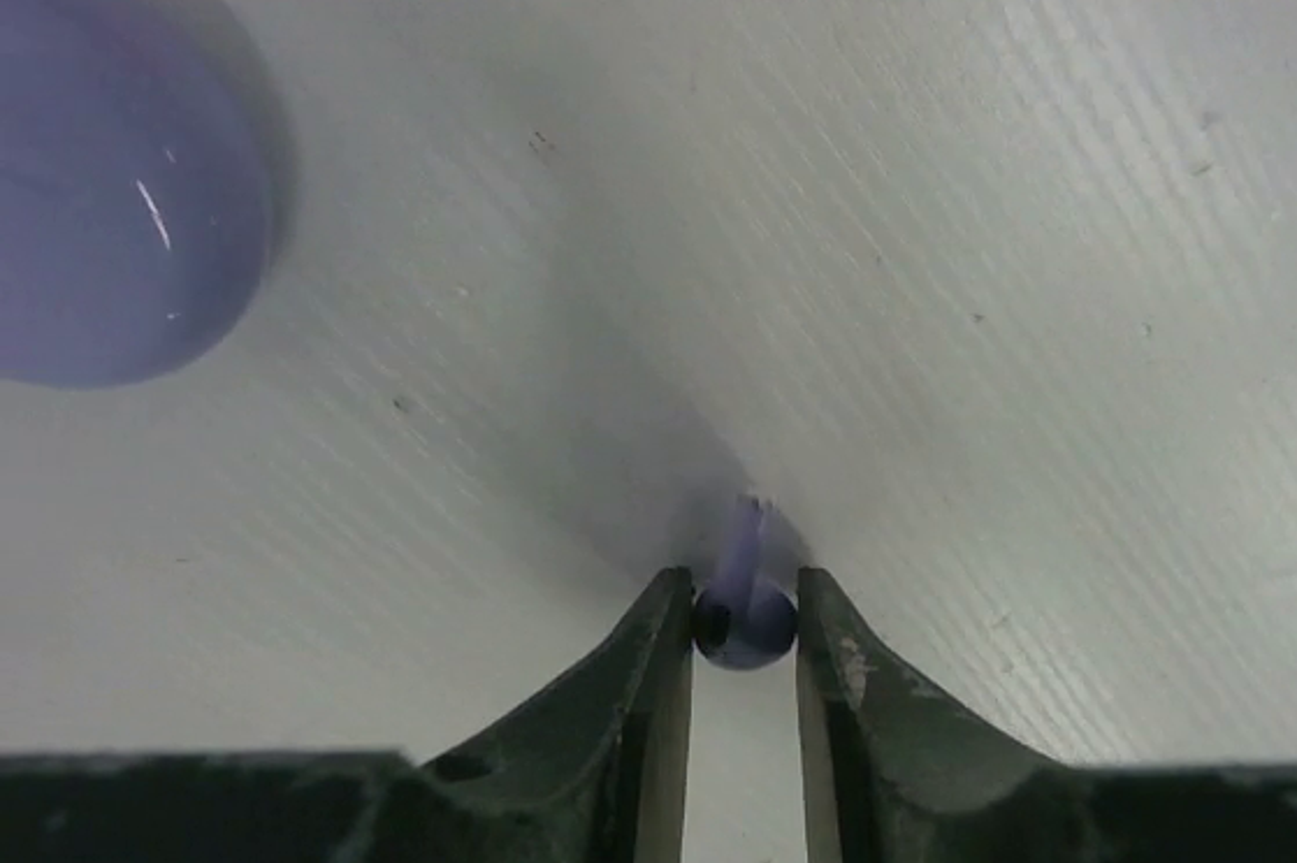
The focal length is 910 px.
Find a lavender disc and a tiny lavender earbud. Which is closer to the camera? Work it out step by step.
Lavender disc: at (110, 168), depth ≈ 9.4 cm
Tiny lavender earbud: at (745, 634), depth ≈ 14.2 cm
Depths: 9.4 < 14.2
Closer: lavender disc
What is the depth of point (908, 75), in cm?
10.8
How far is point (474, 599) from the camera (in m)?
0.148
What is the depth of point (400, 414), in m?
0.129
